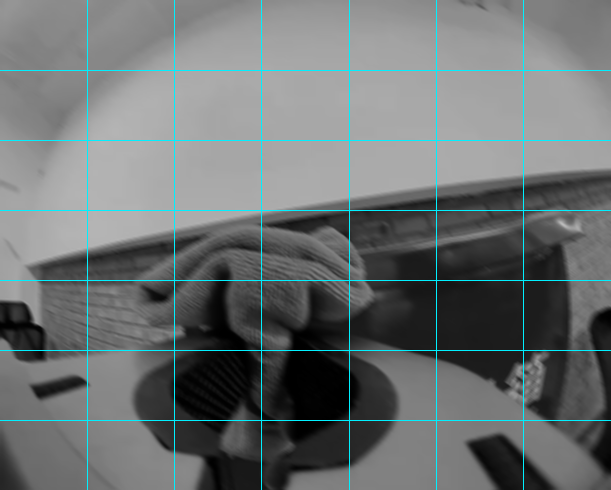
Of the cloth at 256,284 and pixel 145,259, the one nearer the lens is the cloth at 256,284.
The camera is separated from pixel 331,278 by 0.081 m.
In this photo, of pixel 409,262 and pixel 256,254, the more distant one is pixel 409,262.
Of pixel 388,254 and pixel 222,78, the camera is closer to pixel 388,254.
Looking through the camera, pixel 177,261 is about 0.074 m away.
